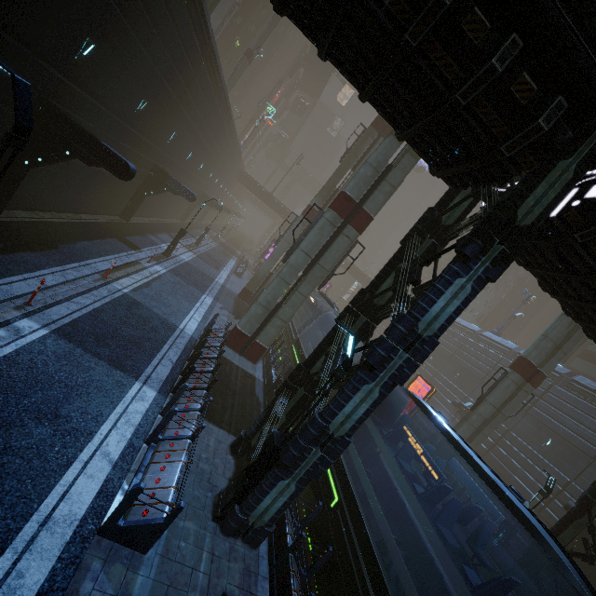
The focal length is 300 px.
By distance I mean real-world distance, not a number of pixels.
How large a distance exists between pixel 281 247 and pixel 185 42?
46.7ft

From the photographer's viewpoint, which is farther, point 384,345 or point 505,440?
point 505,440

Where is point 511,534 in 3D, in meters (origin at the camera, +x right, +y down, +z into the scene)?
(10.46, 11.55, 14.58)

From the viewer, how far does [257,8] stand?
42.6 m

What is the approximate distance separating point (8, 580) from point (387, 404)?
9809mm

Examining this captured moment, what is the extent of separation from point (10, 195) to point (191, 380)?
980cm

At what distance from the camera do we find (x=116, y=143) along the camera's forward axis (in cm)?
1633

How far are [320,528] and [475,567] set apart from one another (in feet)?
12.8

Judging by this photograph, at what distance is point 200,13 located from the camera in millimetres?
16062

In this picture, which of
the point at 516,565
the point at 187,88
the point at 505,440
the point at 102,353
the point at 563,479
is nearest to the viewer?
the point at 102,353

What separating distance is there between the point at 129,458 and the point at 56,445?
5.07 ft

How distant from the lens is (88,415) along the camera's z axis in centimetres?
730

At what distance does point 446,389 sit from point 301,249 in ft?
106

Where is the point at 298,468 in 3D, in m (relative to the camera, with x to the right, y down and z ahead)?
(0.01, 3.94, 6.88)

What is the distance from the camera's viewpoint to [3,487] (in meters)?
5.11

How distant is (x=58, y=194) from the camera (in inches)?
599

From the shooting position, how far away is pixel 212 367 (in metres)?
11.2

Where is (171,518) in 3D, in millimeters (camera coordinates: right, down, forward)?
(-2354, 4108, 5559)

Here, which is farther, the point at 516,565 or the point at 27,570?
the point at 516,565

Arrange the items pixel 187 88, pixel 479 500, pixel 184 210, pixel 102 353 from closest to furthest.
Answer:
1. pixel 479 500
2. pixel 102 353
3. pixel 187 88
4. pixel 184 210

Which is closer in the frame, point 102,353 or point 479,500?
point 479,500

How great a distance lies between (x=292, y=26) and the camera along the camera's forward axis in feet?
201

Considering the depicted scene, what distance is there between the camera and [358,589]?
6.60 meters
